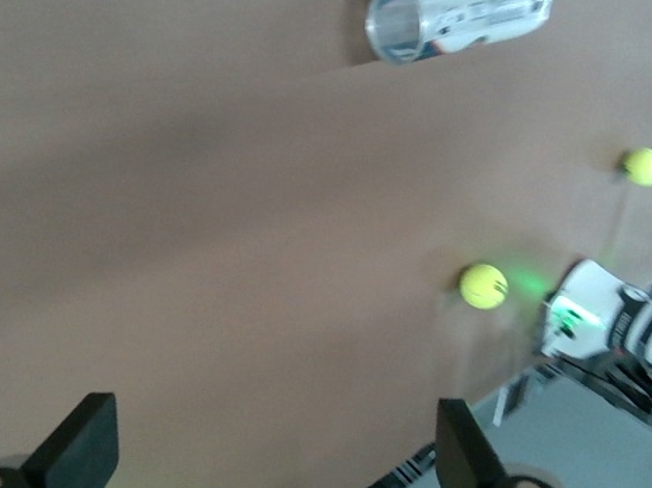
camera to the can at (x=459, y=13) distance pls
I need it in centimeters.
51.7cm

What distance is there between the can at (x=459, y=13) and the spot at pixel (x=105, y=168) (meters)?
0.357m

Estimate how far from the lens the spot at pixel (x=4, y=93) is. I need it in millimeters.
367mm

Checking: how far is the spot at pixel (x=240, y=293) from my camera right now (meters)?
0.581m

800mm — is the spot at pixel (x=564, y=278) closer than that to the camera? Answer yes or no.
No

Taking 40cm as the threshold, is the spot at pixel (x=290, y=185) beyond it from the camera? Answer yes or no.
Yes

